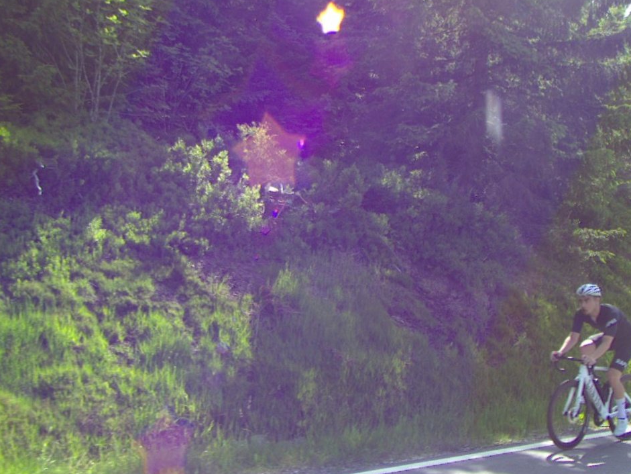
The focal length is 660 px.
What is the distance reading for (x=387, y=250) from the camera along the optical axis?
40.4ft

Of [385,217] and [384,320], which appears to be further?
[385,217]

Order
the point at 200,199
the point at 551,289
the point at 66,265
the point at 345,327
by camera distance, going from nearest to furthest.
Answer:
the point at 66,265
the point at 345,327
the point at 200,199
the point at 551,289

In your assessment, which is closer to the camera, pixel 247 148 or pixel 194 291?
pixel 194 291

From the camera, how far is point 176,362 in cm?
763

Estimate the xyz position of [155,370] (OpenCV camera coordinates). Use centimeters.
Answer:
(-185, 149, 744)

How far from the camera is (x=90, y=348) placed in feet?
23.7

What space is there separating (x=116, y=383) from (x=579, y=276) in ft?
36.2

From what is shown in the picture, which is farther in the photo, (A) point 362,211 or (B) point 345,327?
(A) point 362,211

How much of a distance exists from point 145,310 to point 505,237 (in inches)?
308

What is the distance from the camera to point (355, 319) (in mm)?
9809

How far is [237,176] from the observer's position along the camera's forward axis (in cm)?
1174

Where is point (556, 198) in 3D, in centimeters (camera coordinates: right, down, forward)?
(594, -90, 1731)

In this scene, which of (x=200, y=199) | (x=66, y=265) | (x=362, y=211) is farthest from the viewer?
(x=362, y=211)

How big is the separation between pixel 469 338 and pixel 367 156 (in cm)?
710

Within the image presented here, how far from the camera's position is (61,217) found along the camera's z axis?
8.63m

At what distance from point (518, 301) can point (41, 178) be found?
8606 mm

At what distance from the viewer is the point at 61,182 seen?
9111mm

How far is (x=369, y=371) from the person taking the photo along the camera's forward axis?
29.5 feet

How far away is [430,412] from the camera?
7.84 metres

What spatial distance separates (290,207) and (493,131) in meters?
4.73

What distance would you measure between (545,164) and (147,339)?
10015mm

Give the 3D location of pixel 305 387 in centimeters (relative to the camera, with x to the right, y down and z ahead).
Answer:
(-14, 181, 820)
